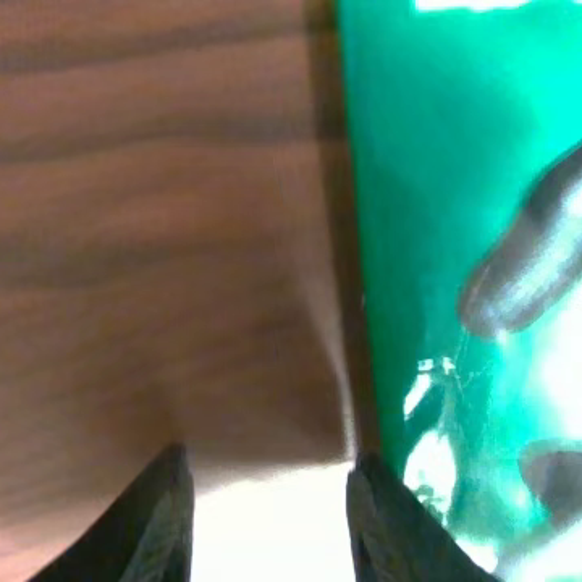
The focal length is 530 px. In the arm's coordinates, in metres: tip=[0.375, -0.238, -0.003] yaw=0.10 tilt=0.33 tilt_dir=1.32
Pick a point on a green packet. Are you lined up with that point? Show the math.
Green packet: pixel (569, 126)
Going straight down, the gripper lands at: (269, 465)
Offset right in the picture ≈ 0.047 m
Offset up in the picture ≈ 0.062 m
Picture right, in the arm's axes = (cos(yaw), sin(yaw)) = (cos(0.10), sin(0.10)) = (0.995, 0.100)
Picture up, in the arm's axes = (-sin(yaw), cos(yaw)) = (-0.100, 0.995)
Move = offset right × picture right + offset up × picture up = 0.047 × (0.995, 0.100) + 0.062 × (-0.100, 0.995) = (0.041, 0.066) m
New position = tip + move = (0.375, -0.238) + (0.041, 0.066) = (0.416, -0.172) m
Distance to move = √(0.041² + 0.066²) = 0.078 m
Lined up (within 0.02 m)? 0.078 ≥ 0.02, so no
